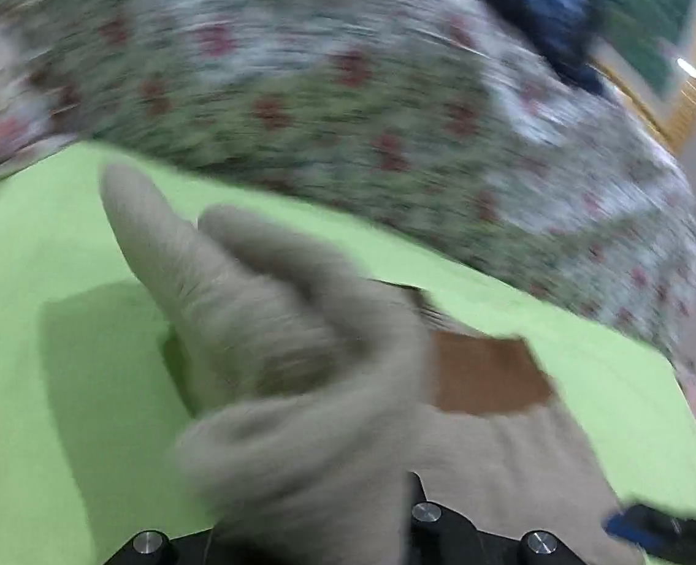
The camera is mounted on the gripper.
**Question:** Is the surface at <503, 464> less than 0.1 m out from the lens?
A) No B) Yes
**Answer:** A

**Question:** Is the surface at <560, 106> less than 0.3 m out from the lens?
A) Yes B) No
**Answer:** B

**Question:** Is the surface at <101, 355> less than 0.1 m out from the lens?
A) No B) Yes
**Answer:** A

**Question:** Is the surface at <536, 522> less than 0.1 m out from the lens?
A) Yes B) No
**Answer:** B

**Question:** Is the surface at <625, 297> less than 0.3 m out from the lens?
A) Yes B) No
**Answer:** B

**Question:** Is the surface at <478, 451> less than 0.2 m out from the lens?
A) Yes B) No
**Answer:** B

